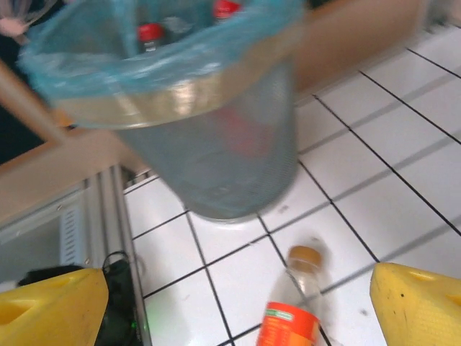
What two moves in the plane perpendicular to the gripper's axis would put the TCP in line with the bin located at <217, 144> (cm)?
Shift 1.6 cm left and 2.4 cm down.

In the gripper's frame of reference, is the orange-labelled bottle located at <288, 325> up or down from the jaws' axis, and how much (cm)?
The gripper should go 18.5 cm down.

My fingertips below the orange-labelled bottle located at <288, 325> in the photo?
No.

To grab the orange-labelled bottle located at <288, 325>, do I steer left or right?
Easy: right.

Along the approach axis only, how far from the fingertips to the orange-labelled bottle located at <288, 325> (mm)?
117 mm or so.

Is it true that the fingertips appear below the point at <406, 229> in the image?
Yes.

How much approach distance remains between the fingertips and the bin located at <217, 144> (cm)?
About 19.3 cm, forward only.

